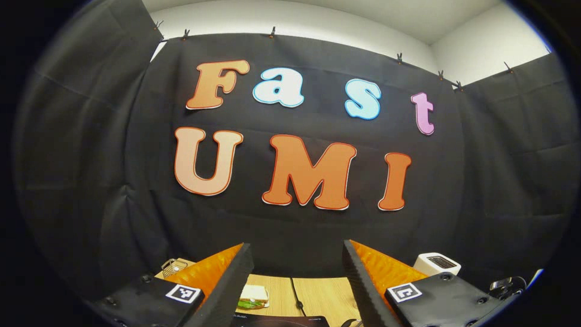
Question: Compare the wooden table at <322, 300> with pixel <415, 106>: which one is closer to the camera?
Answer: the wooden table at <322, 300>

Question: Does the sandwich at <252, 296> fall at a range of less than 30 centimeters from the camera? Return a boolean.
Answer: false

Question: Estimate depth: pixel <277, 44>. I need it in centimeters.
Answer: roughly 91.2 centimeters

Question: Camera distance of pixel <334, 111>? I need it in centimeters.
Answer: roughly 81.0 centimeters

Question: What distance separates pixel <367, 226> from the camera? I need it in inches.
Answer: roughly 28.8 inches

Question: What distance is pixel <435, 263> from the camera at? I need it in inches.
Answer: roughly 18.0 inches

